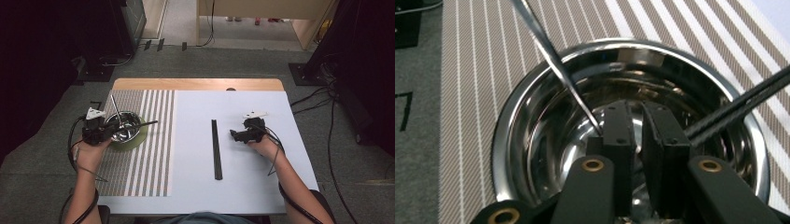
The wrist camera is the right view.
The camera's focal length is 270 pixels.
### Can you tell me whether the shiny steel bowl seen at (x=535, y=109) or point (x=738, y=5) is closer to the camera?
shiny steel bowl seen at (x=535, y=109)

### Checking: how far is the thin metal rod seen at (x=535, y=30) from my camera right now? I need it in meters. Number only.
0.154

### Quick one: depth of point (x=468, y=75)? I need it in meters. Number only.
0.221

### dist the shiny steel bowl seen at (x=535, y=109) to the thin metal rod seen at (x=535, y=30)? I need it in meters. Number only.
0.046

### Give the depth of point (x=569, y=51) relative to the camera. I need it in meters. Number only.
0.161

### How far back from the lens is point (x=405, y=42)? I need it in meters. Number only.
1.138

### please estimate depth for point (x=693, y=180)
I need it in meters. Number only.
0.067

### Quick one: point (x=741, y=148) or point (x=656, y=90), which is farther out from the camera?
point (x=656, y=90)

